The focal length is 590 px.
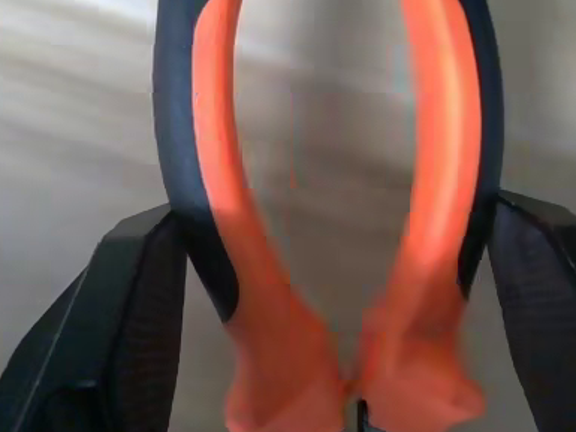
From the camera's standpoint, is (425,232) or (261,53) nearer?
(425,232)

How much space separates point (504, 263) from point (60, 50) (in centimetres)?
10.3

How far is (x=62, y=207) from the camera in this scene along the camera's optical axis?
12.5cm

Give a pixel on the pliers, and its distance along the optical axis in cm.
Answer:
[276, 319], 8.8 cm

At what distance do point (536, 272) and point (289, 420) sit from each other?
4.2cm

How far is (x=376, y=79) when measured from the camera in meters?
0.130

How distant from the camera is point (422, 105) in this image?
92mm

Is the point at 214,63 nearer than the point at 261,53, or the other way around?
the point at 214,63

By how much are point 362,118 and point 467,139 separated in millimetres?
45

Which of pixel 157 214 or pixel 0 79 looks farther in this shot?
pixel 0 79

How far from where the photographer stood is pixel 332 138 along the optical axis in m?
0.129

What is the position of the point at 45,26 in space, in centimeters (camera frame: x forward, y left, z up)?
(12.9, 5.5, 4.3)

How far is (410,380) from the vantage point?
0.296 feet

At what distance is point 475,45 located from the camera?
87 millimetres

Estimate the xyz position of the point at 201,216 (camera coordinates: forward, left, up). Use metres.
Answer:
(0.085, 0.012, 0.000)

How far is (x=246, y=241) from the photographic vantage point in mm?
86

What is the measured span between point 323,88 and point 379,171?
0.022 metres

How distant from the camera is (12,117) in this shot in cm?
12.7
